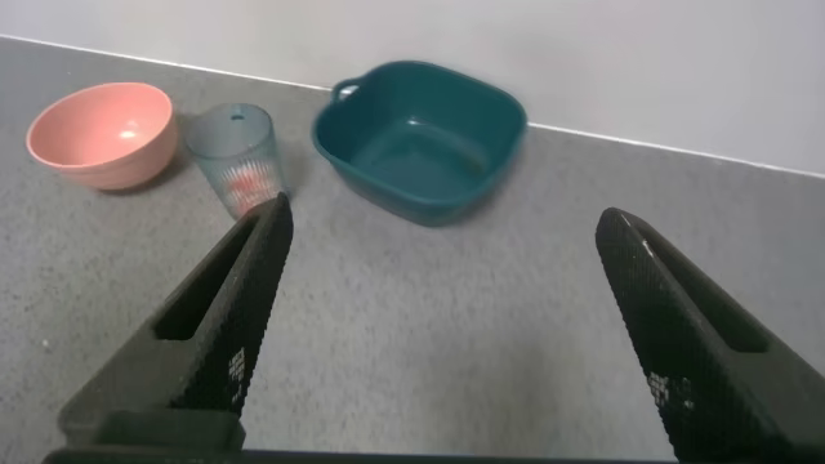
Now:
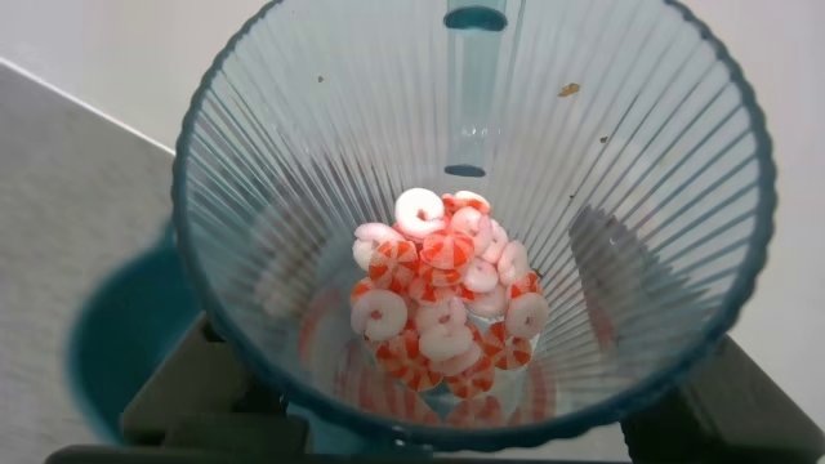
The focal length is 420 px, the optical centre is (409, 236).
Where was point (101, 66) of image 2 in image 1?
[270, 45]
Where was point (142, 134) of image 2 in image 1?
[299, 82]
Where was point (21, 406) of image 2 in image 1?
[300, 202]
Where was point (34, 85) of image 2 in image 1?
[237, 76]
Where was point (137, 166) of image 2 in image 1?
[304, 98]
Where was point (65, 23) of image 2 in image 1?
[249, 27]
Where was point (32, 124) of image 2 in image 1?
[245, 93]
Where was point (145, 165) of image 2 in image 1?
[307, 97]
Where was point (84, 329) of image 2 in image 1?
[322, 141]
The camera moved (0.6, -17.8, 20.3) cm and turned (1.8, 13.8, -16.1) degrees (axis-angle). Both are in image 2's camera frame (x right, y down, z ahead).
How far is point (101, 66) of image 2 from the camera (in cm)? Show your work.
Match in image 1: (270, 45)
Lens distortion: small
Without the rotation = (270, 45) rotated by (-1.8, -13.8, 16.1) degrees = (216, -6)
Parallax in x = 216 - 101 = 115 px
Pixels from centre = 216 - 409 = -193 px
Depth = (focal length · move right - pixels from centre · move ahead) / parallax = (420 · 0.6 - (-193) · 20.3) / 115 = (252 - (-3917.9)) / 115 = 4169.9 / 115 = 36.3 cm
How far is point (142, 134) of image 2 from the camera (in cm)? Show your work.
Match in image 1: (299, 82)
Lens distortion: small
Without the rotation = (299, 82) rotated by (-1.8, -13.8, 16.1) degrees = (236, 44)
Parallax in x = 236 - 142 = 94 px
Pixels from centre = 236 - 409 = -173 px
Depth = (focal length · move right - pixels from centre · move ahead) / parallax = (420 · 0.6 - (-173) · 20.3) / 94 = (252 - (-3511.9)) / 94 = 3763.9 / 94 = 40.0 cm
